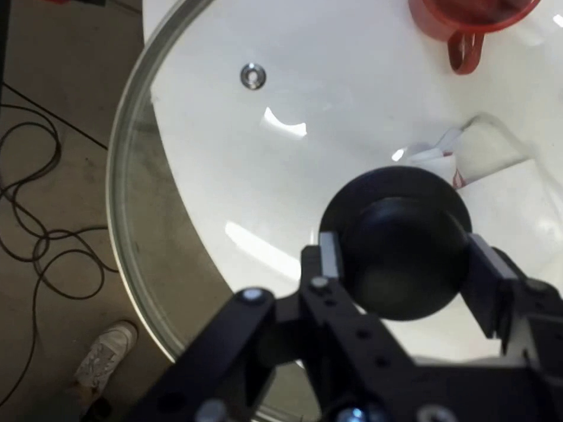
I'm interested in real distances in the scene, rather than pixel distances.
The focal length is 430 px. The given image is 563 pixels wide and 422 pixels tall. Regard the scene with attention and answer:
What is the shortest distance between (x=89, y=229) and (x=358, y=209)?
53.80 inches

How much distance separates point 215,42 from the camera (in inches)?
15.90

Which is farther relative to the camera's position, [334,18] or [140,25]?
[140,25]

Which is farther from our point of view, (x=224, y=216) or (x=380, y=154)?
(x=224, y=216)

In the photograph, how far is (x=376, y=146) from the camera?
0.400 meters

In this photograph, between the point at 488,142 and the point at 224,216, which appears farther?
the point at 224,216

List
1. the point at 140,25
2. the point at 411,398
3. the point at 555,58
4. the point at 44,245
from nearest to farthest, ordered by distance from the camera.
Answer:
the point at 411,398 < the point at 555,58 < the point at 140,25 < the point at 44,245

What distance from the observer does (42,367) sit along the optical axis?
5.033 ft

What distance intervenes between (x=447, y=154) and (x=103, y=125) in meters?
1.162

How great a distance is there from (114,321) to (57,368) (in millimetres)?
287

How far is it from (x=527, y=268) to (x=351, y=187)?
0.973 feet

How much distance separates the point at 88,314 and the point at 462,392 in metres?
1.545

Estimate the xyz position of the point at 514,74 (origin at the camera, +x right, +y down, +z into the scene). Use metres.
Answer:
(0.205, -0.120, 0.366)

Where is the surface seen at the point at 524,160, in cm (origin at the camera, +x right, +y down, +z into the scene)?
(21.7, -4.6, 37.3)

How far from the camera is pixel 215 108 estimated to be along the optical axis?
0.417m

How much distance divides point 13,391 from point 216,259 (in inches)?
60.03

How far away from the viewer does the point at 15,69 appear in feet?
4.275

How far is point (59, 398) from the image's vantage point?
1300 mm

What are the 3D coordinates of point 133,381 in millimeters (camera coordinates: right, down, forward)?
(-489, 568, 1490)

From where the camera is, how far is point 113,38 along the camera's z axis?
48.91 inches

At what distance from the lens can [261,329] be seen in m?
0.108

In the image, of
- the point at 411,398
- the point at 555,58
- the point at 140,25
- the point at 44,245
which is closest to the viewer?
the point at 411,398

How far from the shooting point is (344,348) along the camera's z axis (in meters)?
0.092
